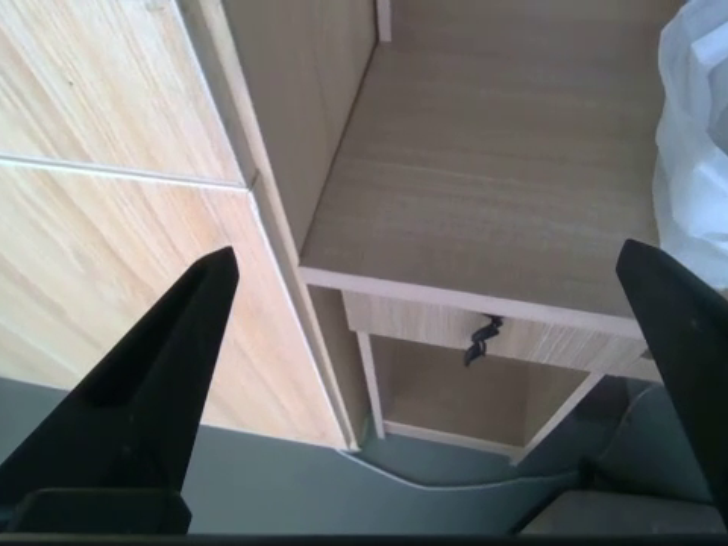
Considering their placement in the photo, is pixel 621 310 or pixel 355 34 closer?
pixel 621 310

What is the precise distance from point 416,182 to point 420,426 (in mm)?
597

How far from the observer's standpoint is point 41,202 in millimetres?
412

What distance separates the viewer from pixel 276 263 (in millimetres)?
422

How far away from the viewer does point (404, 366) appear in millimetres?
1004

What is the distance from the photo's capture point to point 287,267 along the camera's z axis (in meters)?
0.44

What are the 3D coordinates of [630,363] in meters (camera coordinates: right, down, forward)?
(0.266, 0.090, 0.493)

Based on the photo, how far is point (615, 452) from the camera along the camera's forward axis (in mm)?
1014

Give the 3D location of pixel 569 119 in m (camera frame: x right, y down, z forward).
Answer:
(0.218, -0.162, 0.529)

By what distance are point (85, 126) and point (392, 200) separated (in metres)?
0.25

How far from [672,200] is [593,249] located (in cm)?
7.3

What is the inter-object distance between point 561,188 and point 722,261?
148 mm

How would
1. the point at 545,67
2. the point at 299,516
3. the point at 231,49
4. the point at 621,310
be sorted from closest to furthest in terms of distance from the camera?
the point at 231,49 → the point at 621,310 → the point at 545,67 → the point at 299,516

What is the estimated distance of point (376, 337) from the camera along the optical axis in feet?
2.20

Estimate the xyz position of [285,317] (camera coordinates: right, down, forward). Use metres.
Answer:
(-0.077, 0.046, 0.507)

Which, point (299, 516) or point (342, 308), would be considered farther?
point (299, 516)

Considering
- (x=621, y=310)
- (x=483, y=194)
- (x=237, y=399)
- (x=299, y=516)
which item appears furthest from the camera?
(x=299, y=516)

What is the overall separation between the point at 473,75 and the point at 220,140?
36.8 cm

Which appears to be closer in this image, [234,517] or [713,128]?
[713,128]

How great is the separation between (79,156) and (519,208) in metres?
0.36

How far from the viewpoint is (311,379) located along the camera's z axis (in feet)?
2.15

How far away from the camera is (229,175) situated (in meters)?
0.34

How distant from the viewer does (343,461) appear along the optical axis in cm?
104.3
